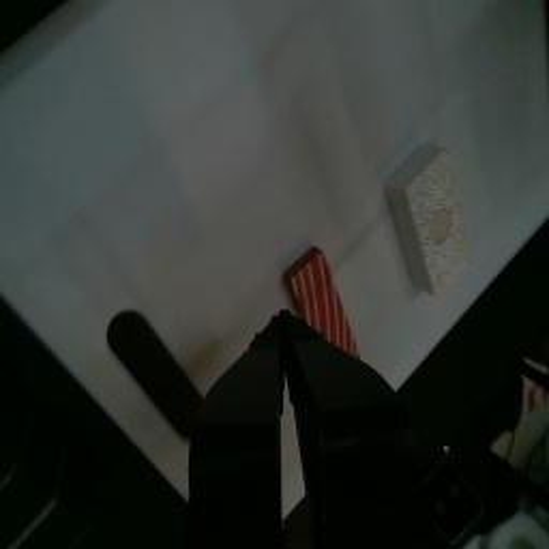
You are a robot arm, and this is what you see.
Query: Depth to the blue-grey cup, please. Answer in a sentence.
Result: There isn't a blue-grey cup in this view.
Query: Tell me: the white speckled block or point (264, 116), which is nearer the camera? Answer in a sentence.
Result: Between point (264, 116) and the white speckled block, the nearer to the camera turns out to be point (264, 116).
